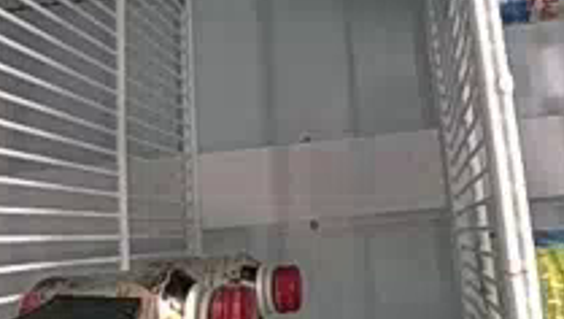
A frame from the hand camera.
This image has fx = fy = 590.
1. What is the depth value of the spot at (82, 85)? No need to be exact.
It's roughly 705 millimetres from the lens.
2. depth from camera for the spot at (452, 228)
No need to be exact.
It's roughly 610 millimetres from the lens.
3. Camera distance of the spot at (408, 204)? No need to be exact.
Looks like 605 millimetres.
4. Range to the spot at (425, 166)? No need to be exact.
It's 607 millimetres away.
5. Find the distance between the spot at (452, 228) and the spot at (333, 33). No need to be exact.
255 millimetres or so.
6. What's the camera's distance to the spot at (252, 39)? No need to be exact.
685 millimetres, roughly.
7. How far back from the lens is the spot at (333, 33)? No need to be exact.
It's 666 millimetres away.
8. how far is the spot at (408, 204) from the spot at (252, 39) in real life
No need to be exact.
About 262 millimetres, straight-line.
